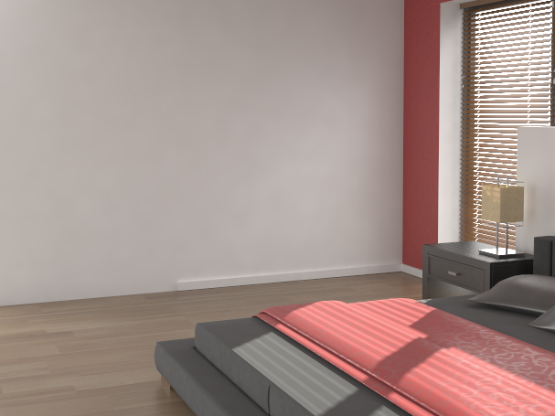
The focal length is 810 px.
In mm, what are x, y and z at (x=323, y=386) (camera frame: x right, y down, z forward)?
(164, 643, 2978)

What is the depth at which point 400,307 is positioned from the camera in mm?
4032

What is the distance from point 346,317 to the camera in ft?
12.3

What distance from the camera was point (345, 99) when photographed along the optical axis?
632 centimetres

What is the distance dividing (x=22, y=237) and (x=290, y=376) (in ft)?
9.88

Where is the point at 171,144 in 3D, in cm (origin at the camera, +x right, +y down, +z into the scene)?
(-77, -46, 582)

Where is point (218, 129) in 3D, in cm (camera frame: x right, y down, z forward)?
(-44, -58, 594)

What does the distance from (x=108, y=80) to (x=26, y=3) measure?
2.44ft

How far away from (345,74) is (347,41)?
0.26 metres

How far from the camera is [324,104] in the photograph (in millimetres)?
6255

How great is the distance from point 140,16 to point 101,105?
2.26 ft

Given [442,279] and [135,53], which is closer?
[442,279]

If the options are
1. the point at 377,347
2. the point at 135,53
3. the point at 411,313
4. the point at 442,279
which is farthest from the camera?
the point at 135,53

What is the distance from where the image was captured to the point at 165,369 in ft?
12.4

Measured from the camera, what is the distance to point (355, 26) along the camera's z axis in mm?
6290

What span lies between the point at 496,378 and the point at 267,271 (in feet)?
11.2

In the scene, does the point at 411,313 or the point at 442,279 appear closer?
the point at 411,313

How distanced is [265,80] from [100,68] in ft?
4.08

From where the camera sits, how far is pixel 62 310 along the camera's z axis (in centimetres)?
536

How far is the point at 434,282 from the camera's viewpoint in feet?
17.8

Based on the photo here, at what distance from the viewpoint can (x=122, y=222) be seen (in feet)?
18.8

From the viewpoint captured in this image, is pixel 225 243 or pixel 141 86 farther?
pixel 225 243

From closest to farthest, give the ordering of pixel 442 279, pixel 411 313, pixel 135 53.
pixel 411 313, pixel 442 279, pixel 135 53
